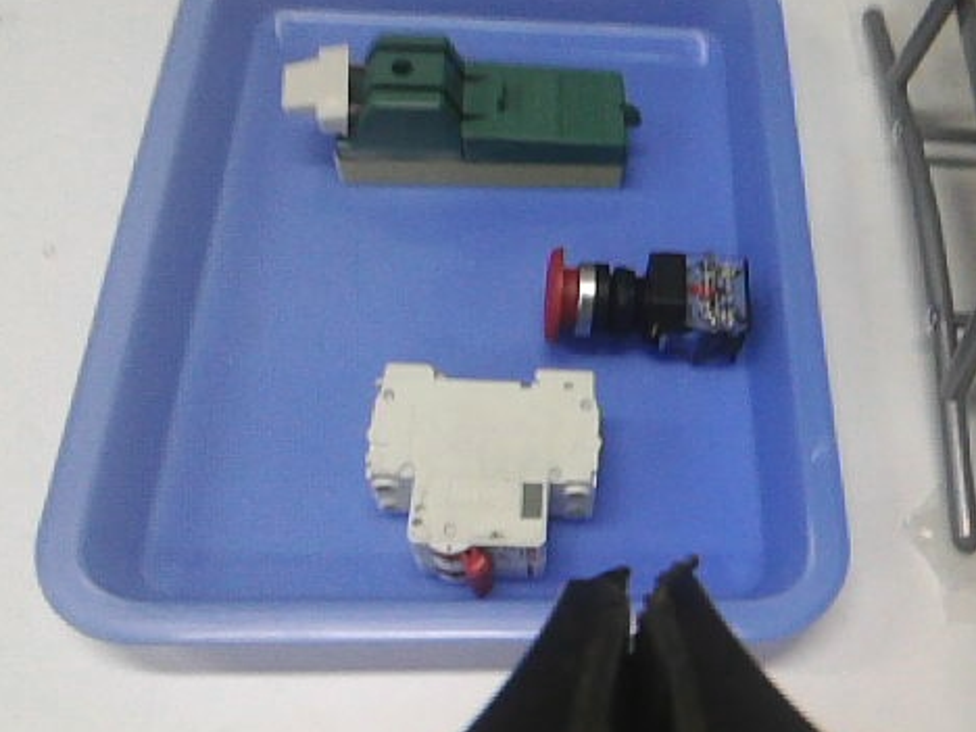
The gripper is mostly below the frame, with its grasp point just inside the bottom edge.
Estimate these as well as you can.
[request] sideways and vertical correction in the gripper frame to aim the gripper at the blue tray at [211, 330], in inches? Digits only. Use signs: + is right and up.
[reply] -5.9, -1.3
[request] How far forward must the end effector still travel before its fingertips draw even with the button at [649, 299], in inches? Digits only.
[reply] 10.8
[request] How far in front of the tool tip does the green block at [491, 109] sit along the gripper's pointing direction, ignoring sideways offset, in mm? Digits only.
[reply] 331
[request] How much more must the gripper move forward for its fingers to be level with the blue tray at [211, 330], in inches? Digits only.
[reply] 10.7
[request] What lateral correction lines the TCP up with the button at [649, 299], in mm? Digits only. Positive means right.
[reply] +13
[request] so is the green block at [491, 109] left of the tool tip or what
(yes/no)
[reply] yes
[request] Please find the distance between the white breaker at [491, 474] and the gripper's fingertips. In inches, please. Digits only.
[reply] 8.8
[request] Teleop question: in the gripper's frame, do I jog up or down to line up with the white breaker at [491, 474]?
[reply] down
